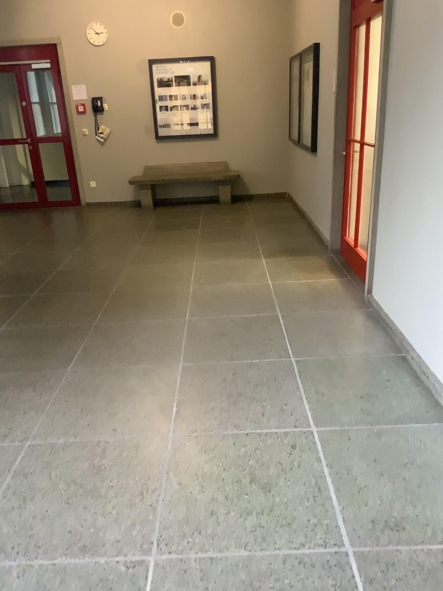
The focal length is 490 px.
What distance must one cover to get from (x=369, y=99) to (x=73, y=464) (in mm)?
2887

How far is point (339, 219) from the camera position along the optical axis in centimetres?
435

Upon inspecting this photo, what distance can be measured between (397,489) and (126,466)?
114 cm

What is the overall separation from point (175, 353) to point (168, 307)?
2.52 ft

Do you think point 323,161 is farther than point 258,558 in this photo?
Yes

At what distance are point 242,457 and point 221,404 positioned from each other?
0.44 meters

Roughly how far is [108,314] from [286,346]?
4.72 ft

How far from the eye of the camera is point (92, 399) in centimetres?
268

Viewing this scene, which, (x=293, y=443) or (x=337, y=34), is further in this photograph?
(x=337, y=34)

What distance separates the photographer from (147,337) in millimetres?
3363

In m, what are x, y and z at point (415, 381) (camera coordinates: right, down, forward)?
(1.07, 0.50, 2.68)

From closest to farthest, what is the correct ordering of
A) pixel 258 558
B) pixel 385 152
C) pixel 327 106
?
pixel 258 558
pixel 385 152
pixel 327 106

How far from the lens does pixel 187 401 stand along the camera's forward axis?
262cm

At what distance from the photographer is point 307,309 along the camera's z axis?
3.67m

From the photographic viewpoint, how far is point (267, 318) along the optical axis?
3561mm

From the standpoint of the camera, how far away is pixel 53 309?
3.92 m

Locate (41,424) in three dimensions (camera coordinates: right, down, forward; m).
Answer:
(-0.91, 0.69, 2.49)

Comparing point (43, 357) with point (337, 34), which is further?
point (337, 34)

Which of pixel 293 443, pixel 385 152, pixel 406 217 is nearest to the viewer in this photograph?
pixel 293 443

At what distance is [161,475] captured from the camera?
2102 millimetres

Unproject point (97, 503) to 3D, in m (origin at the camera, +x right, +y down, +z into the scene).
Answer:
(-0.50, 0.86, 1.97)

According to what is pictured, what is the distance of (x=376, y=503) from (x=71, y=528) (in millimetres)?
1170

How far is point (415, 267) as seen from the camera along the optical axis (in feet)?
9.13
